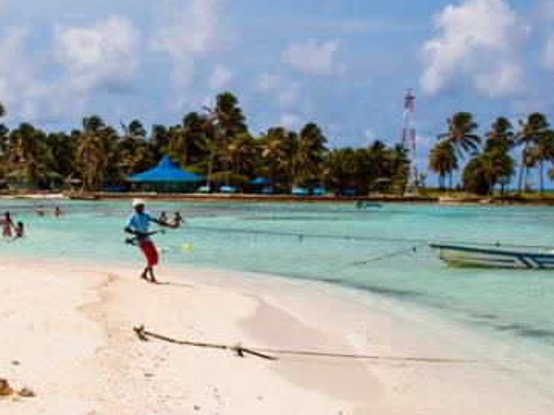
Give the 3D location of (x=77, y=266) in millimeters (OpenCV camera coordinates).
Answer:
(-6460, 1936, 24903)

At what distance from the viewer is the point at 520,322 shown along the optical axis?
17.5 m

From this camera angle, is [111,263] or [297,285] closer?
[297,285]

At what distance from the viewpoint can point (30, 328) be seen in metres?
11.6

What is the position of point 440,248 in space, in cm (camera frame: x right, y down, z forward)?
(564, 146, 2853)

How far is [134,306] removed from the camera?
15569 mm

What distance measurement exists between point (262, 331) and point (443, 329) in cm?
392

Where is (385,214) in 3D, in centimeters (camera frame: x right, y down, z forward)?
(1052, 76, 8002)

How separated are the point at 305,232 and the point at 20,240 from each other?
61.3 ft

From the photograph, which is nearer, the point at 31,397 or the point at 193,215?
the point at 31,397

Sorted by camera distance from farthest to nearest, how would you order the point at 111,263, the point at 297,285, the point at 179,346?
the point at 111,263, the point at 297,285, the point at 179,346

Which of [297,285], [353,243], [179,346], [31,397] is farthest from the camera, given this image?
[353,243]

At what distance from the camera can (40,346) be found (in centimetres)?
1035

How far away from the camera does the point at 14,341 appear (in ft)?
34.1

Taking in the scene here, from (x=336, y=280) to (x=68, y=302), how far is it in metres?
11.1

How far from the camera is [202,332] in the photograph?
13.2 meters

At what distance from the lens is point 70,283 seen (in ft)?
60.8

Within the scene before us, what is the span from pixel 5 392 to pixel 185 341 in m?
4.71

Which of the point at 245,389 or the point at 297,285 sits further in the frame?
the point at 297,285

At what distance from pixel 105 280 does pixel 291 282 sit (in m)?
5.93

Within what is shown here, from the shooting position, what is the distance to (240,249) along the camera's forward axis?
35.1m

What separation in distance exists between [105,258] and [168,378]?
1986cm

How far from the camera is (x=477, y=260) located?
28209 mm
